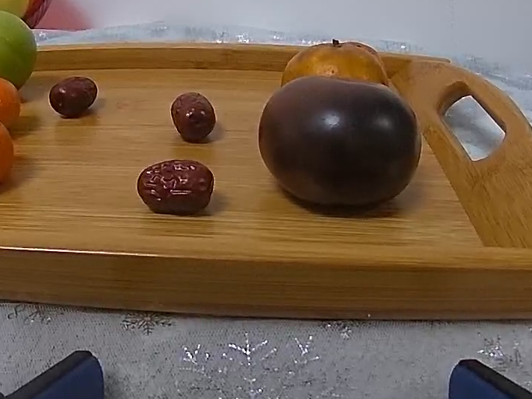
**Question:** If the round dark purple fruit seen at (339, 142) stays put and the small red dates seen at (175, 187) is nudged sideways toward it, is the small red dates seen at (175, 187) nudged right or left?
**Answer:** right

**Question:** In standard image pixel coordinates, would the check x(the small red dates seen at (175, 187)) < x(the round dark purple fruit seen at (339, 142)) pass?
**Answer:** yes

